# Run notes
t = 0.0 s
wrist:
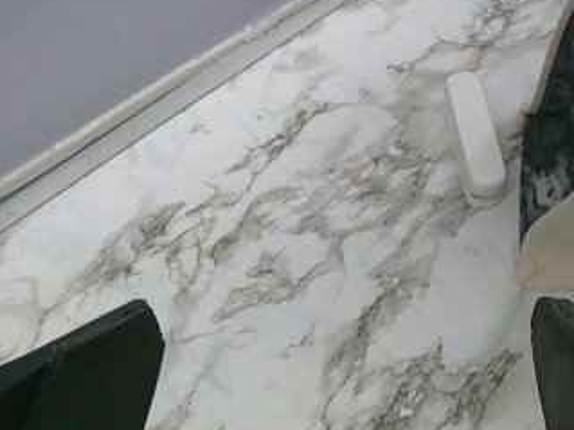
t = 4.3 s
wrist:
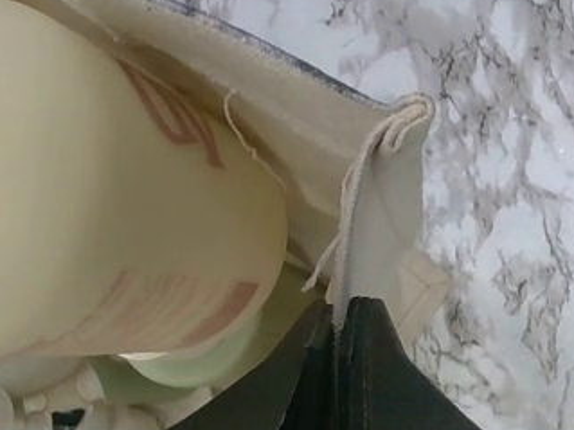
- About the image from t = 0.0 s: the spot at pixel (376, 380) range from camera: 48.5 cm
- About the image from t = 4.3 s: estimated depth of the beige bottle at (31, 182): 13.4 cm
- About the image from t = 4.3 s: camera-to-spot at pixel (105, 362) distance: 32.7 cm
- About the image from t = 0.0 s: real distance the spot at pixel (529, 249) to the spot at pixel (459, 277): 5.5 cm
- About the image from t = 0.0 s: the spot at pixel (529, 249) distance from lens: 49.0 cm
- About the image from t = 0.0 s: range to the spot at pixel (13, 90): 54.2 cm
